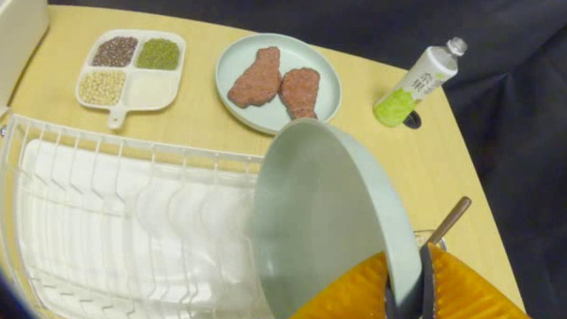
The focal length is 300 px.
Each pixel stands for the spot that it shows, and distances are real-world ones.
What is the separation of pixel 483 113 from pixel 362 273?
98.6 cm

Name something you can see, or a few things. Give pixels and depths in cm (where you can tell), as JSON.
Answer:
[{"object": "white wire dish rack", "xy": [121, 237]}, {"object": "wooden table", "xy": [216, 125], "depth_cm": 43.3}, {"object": "small bottle", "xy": [418, 83], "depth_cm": 40.1}, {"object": "brown handle", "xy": [450, 220], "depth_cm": 27.9}, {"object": "pale green plate", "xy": [323, 219], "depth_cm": 20.9}, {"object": "white box", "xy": [8, 36]}]

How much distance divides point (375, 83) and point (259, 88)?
0.869ft

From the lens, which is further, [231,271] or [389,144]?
[389,144]

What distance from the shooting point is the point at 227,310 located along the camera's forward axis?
29.8 centimetres

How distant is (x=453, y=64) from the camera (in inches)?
14.23

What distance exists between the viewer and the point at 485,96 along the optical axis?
824mm

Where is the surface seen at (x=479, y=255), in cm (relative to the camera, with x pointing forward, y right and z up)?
(41.6, 31.4, -20.3)

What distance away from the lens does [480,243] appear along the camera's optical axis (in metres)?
0.432

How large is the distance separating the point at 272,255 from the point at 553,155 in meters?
0.839

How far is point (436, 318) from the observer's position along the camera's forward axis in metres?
0.074

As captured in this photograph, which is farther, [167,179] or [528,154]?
[528,154]

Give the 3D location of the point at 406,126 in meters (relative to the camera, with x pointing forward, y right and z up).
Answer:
(0.539, 0.234, 0.073)

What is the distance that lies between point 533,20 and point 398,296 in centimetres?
88.1

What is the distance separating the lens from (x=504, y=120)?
0.762 meters

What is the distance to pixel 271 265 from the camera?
0.254m

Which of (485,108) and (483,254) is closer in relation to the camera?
(483,254)

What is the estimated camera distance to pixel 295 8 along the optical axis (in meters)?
0.555
